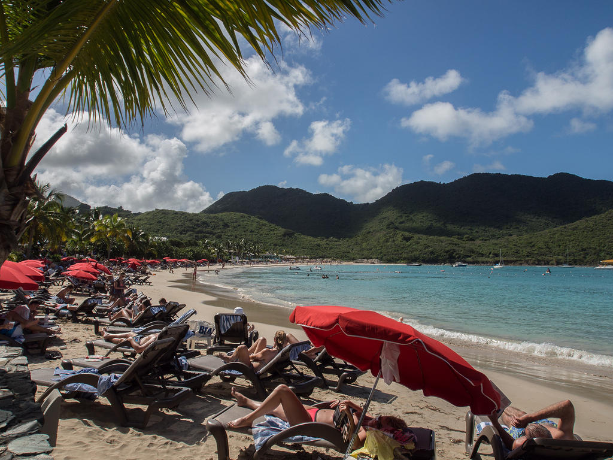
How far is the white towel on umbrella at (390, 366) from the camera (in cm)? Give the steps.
Opposite edges: (389, 341), (389, 385)
Physical size ≈ 34.6 cm
Size in pixels = 385 − 341 = 44 px
Focal length ≈ 370 px
Depth = focal length × physical size / size in pixels = 370 × 34.6 / 44 = 291.0 cm
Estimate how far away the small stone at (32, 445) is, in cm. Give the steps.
Opposite edges: (7, 447), (49, 442)
Physical size ≈ 19.0 cm
Size in pixels = √((49 − 7)² + (447 − 442)²) = 42 px
Depth = focal length × physical size / size in pixels = 370 × 19.0 / 42 = 167.4 cm
